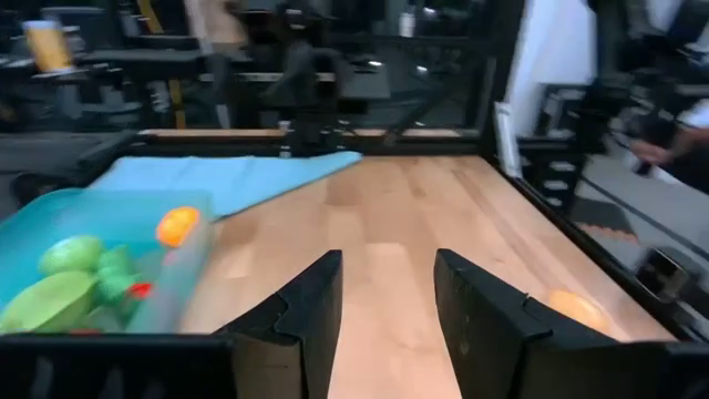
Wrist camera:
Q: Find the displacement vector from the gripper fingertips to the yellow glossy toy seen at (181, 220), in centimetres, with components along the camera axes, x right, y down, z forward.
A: (-20.7, 0.0, 28.9)
